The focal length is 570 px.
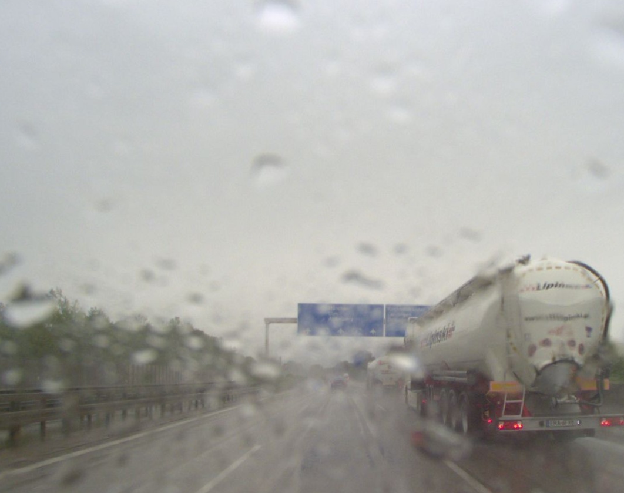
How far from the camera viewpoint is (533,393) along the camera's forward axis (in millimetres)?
9537

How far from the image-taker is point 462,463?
9240mm

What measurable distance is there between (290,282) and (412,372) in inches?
1771

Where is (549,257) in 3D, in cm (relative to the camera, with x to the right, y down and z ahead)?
(411, 21, 983)

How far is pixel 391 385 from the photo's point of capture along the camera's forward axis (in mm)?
46551

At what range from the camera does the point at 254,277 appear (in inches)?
2594

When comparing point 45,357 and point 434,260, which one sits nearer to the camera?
point 45,357

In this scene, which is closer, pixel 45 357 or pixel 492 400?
pixel 492 400

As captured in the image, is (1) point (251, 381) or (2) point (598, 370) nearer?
(2) point (598, 370)

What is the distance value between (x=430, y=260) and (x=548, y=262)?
56.4 metres

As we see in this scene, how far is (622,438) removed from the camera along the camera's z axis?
925 cm

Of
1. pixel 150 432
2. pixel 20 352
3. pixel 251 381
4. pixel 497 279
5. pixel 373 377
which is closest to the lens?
pixel 497 279

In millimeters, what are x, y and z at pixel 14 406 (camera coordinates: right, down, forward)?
(-8349, 4460, 15915)

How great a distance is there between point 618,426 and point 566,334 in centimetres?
187

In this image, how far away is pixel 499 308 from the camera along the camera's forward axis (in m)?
9.92

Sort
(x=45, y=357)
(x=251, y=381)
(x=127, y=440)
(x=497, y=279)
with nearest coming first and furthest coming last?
1. (x=497, y=279)
2. (x=127, y=440)
3. (x=45, y=357)
4. (x=251, y=381)

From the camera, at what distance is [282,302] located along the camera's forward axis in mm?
65844

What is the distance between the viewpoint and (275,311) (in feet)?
215

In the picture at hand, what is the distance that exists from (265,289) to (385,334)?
14732 millimetres

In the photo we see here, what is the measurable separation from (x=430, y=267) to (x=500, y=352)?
56.7 m

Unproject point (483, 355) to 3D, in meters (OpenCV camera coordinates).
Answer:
(3.07, 1.90, 9.85)

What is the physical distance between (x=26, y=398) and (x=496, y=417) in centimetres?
1110

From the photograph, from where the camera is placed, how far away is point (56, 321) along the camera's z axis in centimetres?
6832
